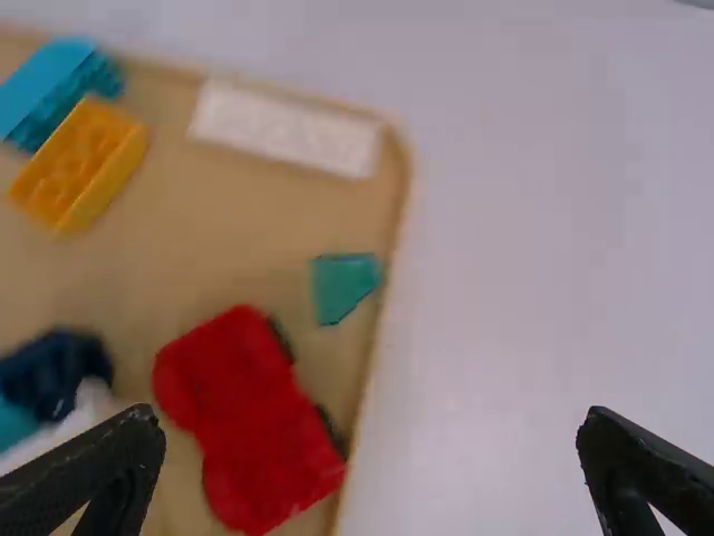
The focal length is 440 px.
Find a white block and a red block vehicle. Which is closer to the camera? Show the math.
White block: at (287, 127), depth ≈ 22.6 cm
Red block vehicle: at (251, 419), depth ≈ 18.8 cm
Comparison: 18.8 < 22.6
Closer: red block vehicle
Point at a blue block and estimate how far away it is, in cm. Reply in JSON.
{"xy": [56, 91], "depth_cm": 20.8}
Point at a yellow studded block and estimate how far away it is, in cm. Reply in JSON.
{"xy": [78, 166], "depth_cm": 20.9}
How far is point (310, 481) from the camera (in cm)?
19.1
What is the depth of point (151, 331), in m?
0.222
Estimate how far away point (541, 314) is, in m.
0.237
